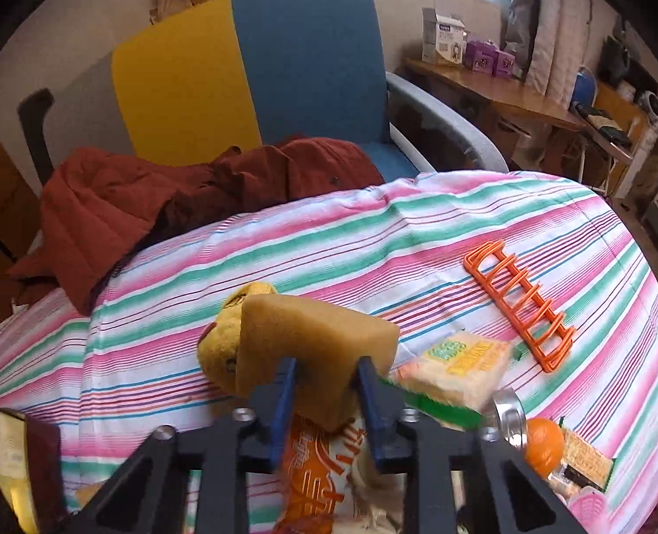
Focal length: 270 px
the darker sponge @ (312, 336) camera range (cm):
11.6
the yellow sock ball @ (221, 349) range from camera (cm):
15.2
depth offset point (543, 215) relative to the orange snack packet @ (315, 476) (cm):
16.4
